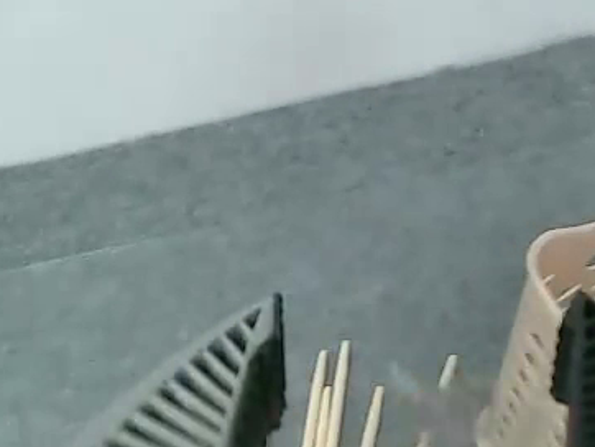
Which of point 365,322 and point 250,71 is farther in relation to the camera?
point 250,71

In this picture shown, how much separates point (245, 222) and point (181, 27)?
126 mm

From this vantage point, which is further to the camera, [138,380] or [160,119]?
[160,119]

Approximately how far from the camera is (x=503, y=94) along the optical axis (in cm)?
51.5

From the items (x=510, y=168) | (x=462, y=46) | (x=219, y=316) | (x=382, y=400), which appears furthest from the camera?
(x=462, y=46)

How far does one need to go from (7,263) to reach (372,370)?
230 millimetres

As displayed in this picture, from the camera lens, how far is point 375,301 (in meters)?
0.423

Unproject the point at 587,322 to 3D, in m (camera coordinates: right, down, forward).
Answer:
(0.046, 0.016, 0.117)

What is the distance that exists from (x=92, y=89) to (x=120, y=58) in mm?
30

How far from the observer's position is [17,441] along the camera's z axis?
0.393 metres

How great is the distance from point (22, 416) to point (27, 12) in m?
0.220

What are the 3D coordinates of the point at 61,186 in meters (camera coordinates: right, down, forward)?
(-0.153, -0.024, 0.494)

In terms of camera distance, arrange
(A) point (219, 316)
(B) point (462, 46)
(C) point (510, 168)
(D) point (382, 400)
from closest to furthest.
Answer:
(D) point (382, 400) < (A) point (219, 316) < (C) point (510, 168) < (B) point (462, 46)

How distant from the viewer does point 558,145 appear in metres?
0.482

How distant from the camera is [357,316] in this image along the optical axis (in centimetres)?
41.9

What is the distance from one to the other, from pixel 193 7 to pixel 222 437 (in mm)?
386

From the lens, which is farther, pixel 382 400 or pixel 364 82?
pixel 364 82

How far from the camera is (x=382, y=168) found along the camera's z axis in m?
0.482

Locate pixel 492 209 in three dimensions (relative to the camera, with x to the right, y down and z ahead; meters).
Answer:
(0.121, -0.009, 0.455)

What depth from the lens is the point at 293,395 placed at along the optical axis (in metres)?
0.394

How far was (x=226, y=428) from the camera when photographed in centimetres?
9.8

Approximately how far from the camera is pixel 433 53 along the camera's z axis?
1.709 feet

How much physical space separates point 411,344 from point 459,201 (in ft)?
0.346
